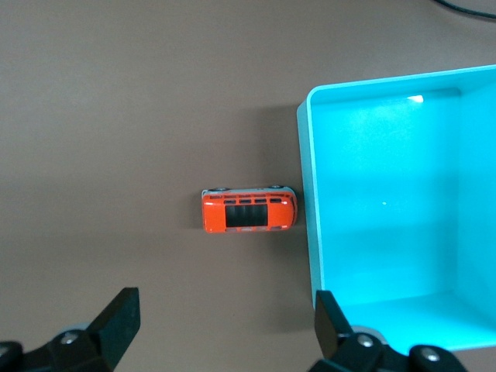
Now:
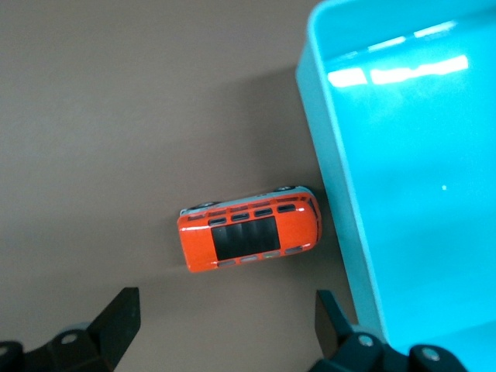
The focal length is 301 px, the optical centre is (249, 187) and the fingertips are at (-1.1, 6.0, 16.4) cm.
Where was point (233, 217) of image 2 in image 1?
[241, 200]
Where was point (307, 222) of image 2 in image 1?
[287, 211]
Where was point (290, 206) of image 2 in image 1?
[278, 199]
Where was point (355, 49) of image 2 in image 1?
[338, 101]
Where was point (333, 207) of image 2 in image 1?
[307, 204]
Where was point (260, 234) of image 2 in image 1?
[256, 214]
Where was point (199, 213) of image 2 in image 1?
[217, 194]
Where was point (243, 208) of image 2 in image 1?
[247, 196]
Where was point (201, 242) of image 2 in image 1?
[217, 213]
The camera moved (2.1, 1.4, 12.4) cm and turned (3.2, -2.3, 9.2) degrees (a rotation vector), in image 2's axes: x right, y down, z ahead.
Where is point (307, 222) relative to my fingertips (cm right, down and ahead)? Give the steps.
In image 1: (287, 211)
Lens distortion: small
Without the rotation = (287, 211) rotated by (-3.2, 2.3, -9.2) degrees = (304, 221)
Disparity in x = 304 - 307 = -3 px, too small to triangulate
Depth: about 23.6 cm
Right of the camera = (x - centre x) * depth / focal length = (307 - 249) * 23.6 / 301 = 4.5 cm
Down from the camera = (y - centre y) * depth / focal length = (222 - 187) * 23.6 / 301 = 2.7 cm
From the fingertips = (right, down, depth) - fingertips = (4.5, 2.7, 23.6) - (-1.1, 6.0, 16.4) = (5.6, -3.3, 7.2) cm
Is that point where the fingertips would close? no
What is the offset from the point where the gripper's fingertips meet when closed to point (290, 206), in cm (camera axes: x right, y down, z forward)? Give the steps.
In image 1: (278, 199)
Lens distortion: small
Without the rotation = (278, 199) rotated by (-3.2, 2.3, -9.2) degrees = (293, 210)
Disparity in y = 210 - 206 = 4 px, too small to triangulate
Depth: about 23.5 cm
Right of the camera = (x - centre x) * depth / focal length = (290 - 249) * 23.5 / 301 = 3.2 cm
Down from the camera = (y - centre y) * depth / focal length = (206 - 187) * 23.5 / 301 = 1.5 cm
From the fingertips = (right, down, depth) - fingertips = (3.2, 1.5, 23.5) - (-1.1, 6.0, 16.4) = (4.3, -4.5, 7.1) cm
Is that point where the fingertips would close? no
